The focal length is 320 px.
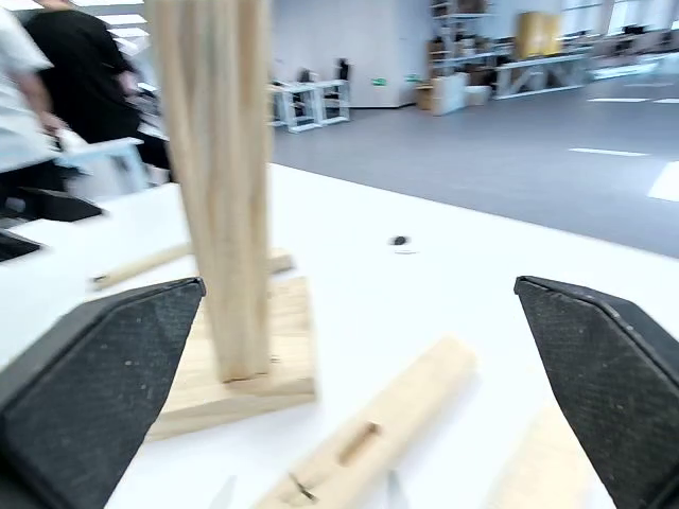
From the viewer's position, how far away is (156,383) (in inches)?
2.84

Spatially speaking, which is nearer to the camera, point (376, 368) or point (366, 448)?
point (366, 448)

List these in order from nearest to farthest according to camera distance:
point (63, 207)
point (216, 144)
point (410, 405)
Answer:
point (216, 144), point (410, 405), point (63, 207)

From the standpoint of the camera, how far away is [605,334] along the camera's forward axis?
0.062 meters

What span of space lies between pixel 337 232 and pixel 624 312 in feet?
1.417

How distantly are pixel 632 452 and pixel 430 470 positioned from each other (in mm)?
161

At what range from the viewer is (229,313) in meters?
0.200

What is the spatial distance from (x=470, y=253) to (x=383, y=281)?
0.372ft

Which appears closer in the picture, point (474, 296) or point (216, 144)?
point (216, 144)

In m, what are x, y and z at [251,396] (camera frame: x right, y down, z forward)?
(-0.070, 0.088, 0.225)

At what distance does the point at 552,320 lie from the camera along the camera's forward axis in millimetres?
79

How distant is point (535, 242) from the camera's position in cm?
39.0

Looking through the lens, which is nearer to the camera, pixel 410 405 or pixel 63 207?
pixel 410 405

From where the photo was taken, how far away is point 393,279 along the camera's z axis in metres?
0.362

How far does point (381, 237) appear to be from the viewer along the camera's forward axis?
0.452 meters

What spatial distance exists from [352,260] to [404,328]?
0.141m

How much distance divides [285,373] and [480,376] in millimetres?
143

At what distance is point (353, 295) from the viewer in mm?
345

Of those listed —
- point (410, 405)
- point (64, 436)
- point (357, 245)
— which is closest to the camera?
point (64, 436)

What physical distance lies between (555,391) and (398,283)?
0.902ft

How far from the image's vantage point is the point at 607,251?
35.4 centimetres

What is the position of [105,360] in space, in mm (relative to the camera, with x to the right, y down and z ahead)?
(-45, 16, 58)

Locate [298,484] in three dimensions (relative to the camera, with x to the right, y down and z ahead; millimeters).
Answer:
(-29, 116, 175)
